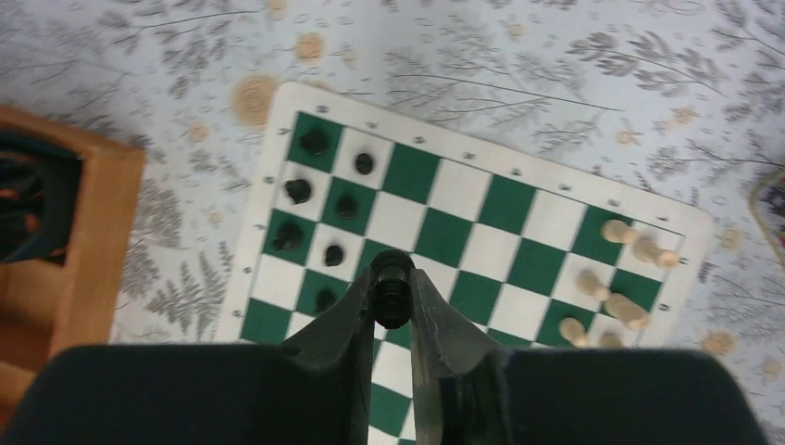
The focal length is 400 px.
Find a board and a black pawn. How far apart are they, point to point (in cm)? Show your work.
Board: pixel (494, 213), depth: about 29.4 cm
Black pawn: pixel (298, 187), depth: about 29.0 cm
Offset across the image: about 14.4 cm
Depth offset = 29.4 - 29.0 = 0.4 cm
Distance = sqrt(offset across the image^2 + depth offset^2) = sqrt(14.4^2 + 0.4^2) = 14.4 cm
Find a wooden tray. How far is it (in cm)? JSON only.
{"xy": [72, 296], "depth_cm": 27.6}
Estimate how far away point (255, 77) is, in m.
0.291
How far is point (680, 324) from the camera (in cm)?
29.9
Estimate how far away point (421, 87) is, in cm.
28.5
